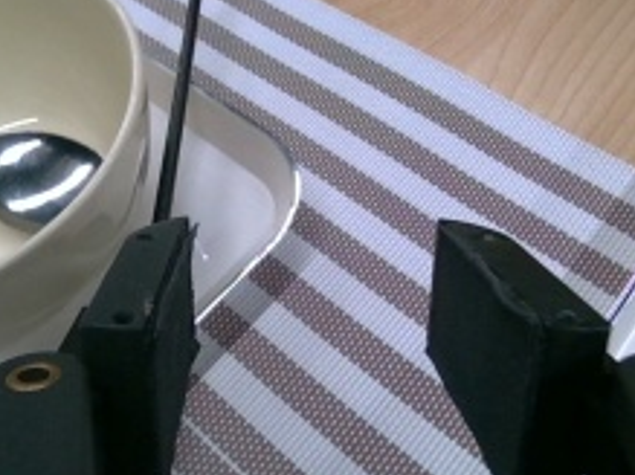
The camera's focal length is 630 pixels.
How distant is the black chopstick near (178, 91) from the striped mat near (398, 178)? -> Roughly 83 millimeters.
What's the camera depth reading for the spoon near (4, 160)? -> Roughly 189 millimeters.
From the camera's point of view, is point (131, 273) or the small white plate near (239, 198) farther away? -> The small white plate near (239, 198).
How much farther off is point (294, 140) than point (497, 322)? -> Roughly 149 millimeters.
So how far away from us is the black chopstick near (178, 91) in this picture? -> Roughly 215 millimeters.
Looking at this photo, what's the depth of the striped mat near (398, 178)? -> Roughly 225 millimeters.
